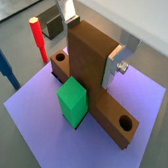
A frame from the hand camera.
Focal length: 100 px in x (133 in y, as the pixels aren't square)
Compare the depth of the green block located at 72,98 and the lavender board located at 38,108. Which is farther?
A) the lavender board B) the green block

A

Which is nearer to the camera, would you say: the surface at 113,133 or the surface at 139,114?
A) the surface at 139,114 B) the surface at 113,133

B

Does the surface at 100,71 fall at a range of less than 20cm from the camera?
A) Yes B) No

A

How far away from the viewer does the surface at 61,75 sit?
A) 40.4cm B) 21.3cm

B

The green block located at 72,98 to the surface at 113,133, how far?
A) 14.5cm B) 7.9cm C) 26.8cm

B

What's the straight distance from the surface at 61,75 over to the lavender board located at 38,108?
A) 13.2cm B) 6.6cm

B

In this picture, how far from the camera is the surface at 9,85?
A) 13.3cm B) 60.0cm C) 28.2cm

C

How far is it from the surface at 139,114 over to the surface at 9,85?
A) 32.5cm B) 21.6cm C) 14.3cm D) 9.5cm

A

